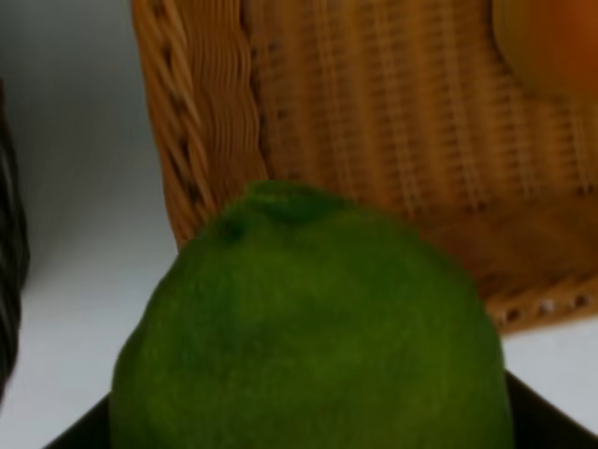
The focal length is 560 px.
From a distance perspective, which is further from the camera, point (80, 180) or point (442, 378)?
point (80, 180)

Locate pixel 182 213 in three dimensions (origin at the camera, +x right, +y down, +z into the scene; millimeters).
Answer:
(-35, -4, 165)

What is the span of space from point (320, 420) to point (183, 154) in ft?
0.374

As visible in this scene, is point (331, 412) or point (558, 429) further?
point (558, 429)

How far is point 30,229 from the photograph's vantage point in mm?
218

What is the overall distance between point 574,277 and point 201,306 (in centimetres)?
15.3

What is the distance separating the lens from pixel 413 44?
230mm

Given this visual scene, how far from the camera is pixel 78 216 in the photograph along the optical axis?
219 millimetres

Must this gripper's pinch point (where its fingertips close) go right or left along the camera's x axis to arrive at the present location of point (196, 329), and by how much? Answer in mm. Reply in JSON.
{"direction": "left", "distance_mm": 17}

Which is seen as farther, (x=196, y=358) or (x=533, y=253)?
(x=533, y=253)

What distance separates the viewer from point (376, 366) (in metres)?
0.069

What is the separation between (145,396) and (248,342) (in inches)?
0.64

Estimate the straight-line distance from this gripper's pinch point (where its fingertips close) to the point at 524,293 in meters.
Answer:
0.091

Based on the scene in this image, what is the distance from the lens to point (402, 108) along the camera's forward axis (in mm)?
231

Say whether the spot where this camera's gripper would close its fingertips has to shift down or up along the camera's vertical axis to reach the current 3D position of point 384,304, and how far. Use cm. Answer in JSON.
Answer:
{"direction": "up", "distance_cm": 2.1}

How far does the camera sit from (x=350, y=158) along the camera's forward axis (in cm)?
23.0

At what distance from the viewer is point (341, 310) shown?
7.0 cm

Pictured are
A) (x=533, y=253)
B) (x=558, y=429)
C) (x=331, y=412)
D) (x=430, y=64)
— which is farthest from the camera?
(x=430, y=64)

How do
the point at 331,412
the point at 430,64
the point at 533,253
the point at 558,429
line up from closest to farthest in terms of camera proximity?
1. the point at 331,412
2. the point at 558,429
3. the point at 533,253
4. the point at 430,64

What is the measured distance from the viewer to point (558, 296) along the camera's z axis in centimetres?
18.4

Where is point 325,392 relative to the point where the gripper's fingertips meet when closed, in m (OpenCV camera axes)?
(-0.001, -0.011, -0.056)

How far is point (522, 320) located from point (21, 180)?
18.7cm

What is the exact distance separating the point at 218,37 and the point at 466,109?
105 millimetres

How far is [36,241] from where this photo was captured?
219mm

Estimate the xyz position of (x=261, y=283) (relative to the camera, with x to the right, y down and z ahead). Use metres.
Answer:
(-0.006, 0.007, 0.073)

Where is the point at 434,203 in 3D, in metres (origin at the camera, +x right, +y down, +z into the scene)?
(0.054, -0.010, 0.235)
